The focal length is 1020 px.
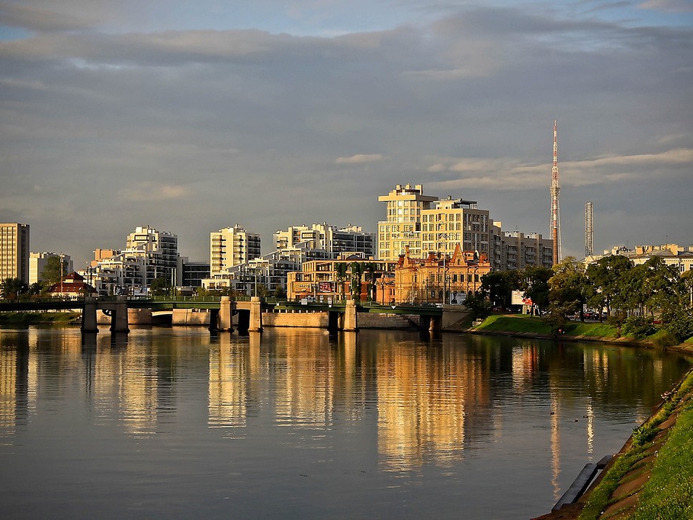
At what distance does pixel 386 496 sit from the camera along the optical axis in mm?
37045

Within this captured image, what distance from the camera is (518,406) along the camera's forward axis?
65471 mm

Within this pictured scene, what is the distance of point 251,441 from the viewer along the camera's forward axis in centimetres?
5007

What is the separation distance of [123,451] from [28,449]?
4.88 m

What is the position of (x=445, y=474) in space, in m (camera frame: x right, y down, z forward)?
(3.97, 8.59, 40.88)

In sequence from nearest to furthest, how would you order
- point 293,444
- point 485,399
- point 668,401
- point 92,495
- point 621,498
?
point 621,498 → point 92,495 → point 293,444 → point 668,401 → point 485,399

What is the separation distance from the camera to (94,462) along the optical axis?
4470cm

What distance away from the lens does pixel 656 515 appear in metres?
23.6

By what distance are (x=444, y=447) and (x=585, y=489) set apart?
11.9 meters

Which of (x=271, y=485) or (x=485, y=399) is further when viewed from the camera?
(x=485, y=399)

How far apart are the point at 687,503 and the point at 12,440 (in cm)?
3708

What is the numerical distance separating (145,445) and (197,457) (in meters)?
4.42

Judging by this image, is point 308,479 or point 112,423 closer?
point 308,479

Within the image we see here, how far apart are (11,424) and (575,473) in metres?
32.3

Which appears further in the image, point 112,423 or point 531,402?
point 531,402

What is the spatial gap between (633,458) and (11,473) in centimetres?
2495

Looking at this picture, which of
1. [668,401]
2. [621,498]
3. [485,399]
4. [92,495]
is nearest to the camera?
[621,498]

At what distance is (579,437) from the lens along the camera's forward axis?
2011 inches

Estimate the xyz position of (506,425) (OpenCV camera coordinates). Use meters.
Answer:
(8.78, 9.09, 55.94)

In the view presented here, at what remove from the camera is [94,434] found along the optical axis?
175ft

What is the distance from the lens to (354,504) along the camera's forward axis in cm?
3587

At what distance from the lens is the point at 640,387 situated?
249 ft

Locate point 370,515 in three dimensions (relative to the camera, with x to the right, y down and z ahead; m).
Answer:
(0.79, 8.54, 34.24)
